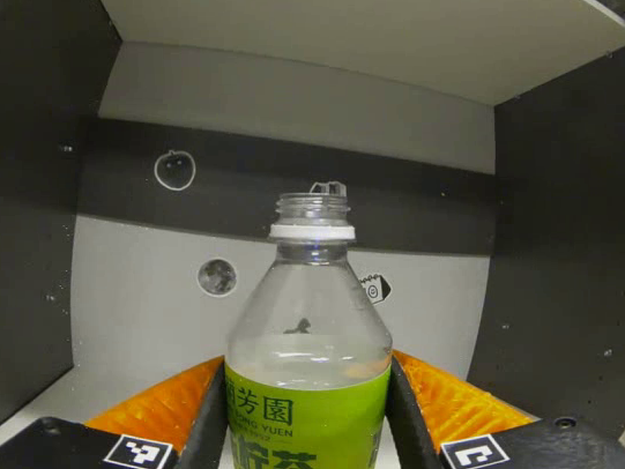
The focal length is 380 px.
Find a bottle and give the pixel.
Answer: x=307, y=384
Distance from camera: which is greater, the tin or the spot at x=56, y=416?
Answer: no tin in this image
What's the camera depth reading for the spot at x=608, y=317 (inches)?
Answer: about 9.3 in
